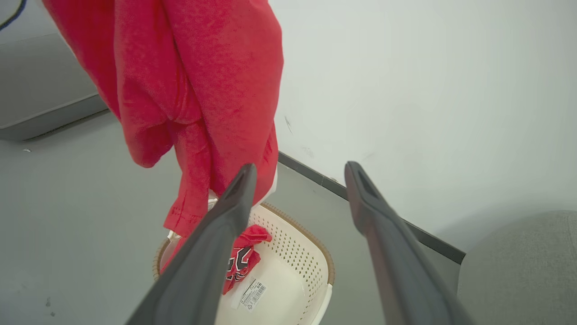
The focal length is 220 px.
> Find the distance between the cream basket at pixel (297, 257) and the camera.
Roughly 19.2in from the viewpoint.
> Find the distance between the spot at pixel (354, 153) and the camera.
Roughly 23.4in from the viewpoint.
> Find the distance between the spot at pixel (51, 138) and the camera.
Roughly 31.1in from the viewpoint.
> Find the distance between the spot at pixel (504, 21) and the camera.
Roughly 12.0in from the viewpoint.
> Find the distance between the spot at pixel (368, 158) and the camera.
Roughly 22.6in from the viewpoint.
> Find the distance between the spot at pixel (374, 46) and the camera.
Roughly 17.0in from the viewpoint.
